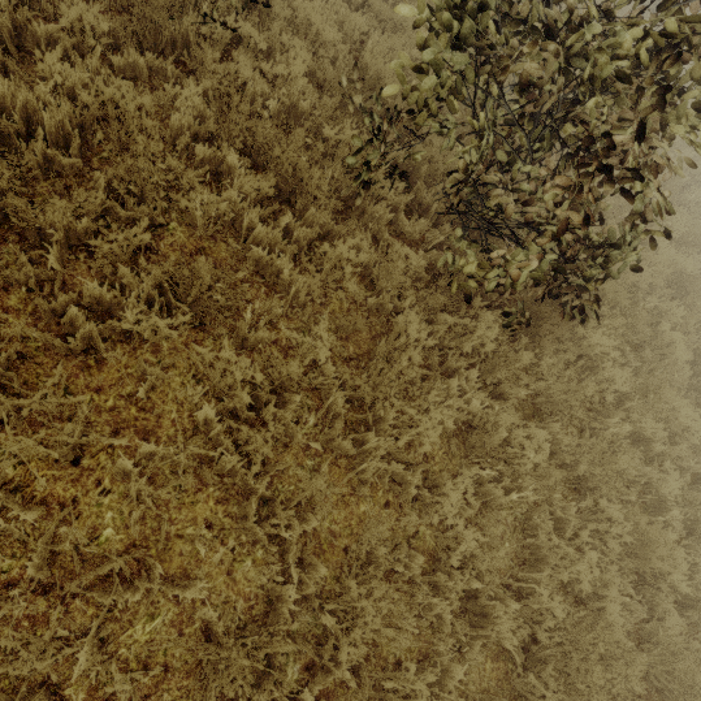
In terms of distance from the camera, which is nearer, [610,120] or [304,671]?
[304,671]

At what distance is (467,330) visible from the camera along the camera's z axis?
14.3 feet

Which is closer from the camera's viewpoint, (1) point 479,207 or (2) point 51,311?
(2) point 51,311

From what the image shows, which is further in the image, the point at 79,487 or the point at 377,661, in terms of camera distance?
the point at 377,661

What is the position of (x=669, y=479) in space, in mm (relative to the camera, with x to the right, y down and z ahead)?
(4048, 1630, 5239)

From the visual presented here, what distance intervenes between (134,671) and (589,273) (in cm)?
461

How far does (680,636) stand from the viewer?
4.45 meters

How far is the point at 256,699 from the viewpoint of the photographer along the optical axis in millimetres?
2600

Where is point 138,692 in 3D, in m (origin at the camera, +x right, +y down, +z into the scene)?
(-1.27, 2.06, 2.57)

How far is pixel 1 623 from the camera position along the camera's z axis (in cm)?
241

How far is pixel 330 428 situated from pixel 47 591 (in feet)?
7.06

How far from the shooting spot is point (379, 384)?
12.5 ft

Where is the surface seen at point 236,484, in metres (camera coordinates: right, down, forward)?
(-0.87, 1.02, 3.22)

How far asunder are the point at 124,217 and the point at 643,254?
24.5 ft

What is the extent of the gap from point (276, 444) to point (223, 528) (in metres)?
0.73

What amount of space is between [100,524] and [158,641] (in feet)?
2.67

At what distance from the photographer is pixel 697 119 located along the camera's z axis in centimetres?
361

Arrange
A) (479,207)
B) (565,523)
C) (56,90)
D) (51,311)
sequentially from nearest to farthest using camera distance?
(51,311) < (56,90) < (565,523) < (479,207)

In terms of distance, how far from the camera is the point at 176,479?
9.67 ft

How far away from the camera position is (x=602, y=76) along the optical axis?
2400 mm

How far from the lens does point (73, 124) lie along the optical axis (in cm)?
340

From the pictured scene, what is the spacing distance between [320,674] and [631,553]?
391 cm

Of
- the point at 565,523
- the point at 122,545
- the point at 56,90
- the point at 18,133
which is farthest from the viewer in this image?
the point at 565,523
